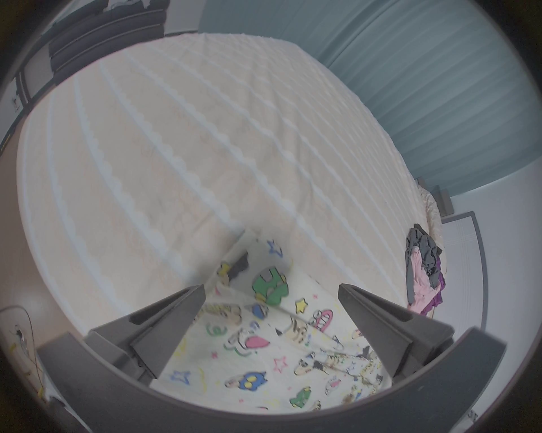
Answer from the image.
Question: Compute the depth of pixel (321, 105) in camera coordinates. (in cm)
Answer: 37.9

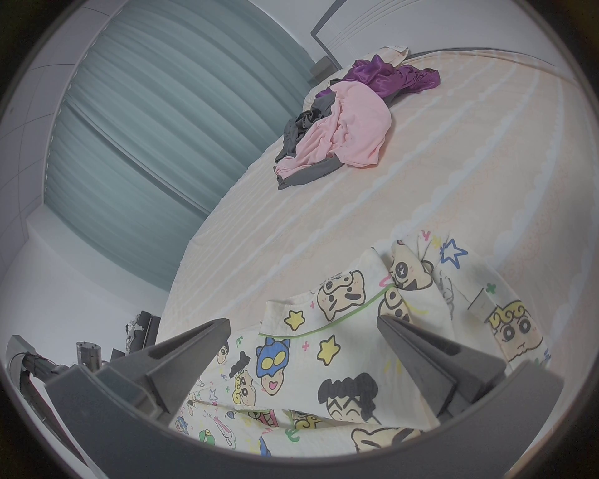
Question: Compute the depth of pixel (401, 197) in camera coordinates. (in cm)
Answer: 16.0

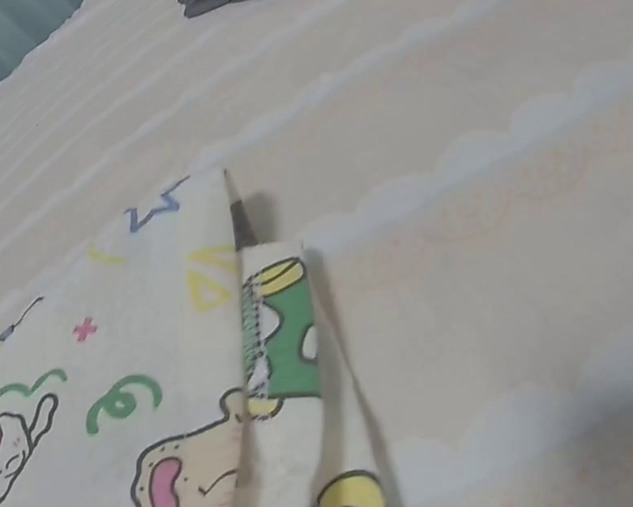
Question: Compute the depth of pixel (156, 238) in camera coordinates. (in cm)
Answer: 12.7

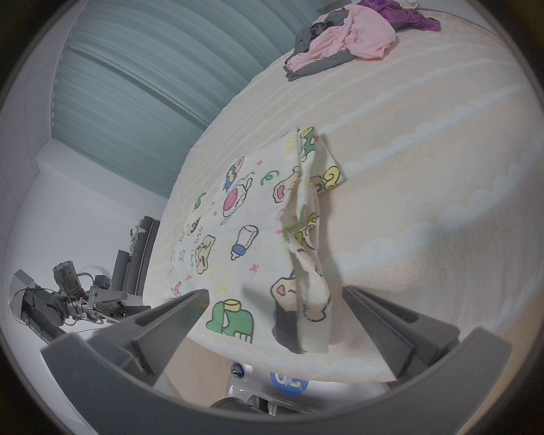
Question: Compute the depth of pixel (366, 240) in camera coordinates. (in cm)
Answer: 9.2

